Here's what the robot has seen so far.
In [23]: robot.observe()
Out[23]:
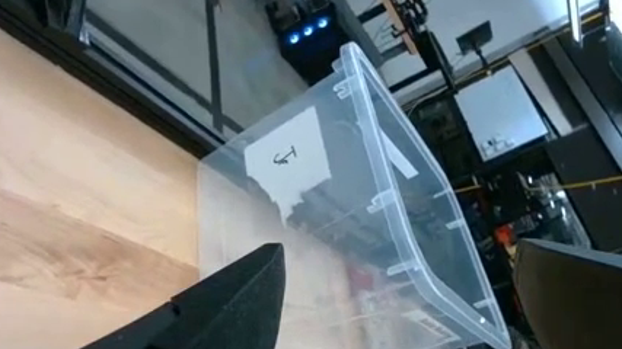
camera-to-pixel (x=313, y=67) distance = 321 cm
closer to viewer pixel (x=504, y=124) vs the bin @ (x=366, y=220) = the bin @ (x=366, y=220)
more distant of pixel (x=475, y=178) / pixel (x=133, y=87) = pixel (x=475, y=178)
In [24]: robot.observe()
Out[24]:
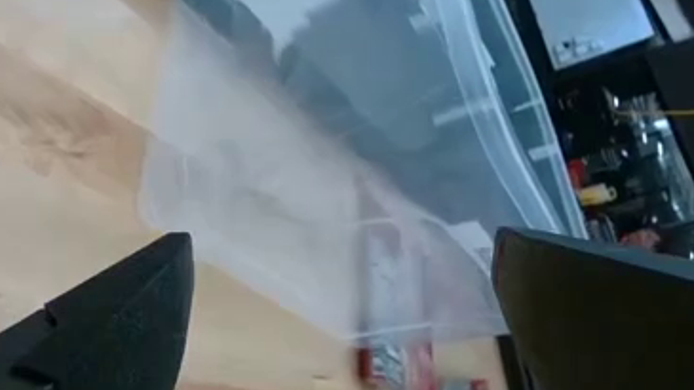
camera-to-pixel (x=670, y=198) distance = 361 cm
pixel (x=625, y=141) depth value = 367 cm
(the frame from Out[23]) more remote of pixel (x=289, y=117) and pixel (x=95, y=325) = pixel (x=289, y=117)
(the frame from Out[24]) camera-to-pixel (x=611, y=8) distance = 360 cm
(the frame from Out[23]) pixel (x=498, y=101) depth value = 373 cm
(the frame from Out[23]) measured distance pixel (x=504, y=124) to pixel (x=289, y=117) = 369 cm
